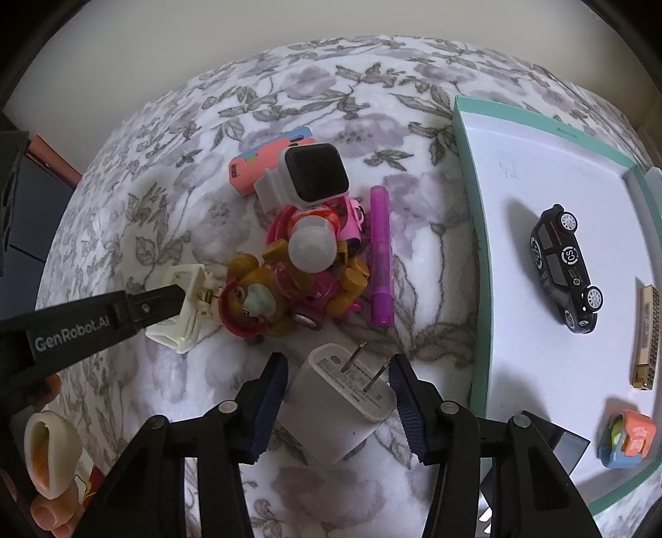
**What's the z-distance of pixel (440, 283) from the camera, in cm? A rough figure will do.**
Maybe 13 centimetres.

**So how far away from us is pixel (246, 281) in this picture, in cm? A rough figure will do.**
Roughly 12 centimetres.

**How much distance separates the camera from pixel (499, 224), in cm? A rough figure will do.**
Its depth is about 13 centimetres.

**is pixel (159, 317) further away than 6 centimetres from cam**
Yes.

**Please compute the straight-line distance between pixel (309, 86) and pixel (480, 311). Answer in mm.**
I'd say 276 millimetres.

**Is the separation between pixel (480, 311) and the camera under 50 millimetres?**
No.

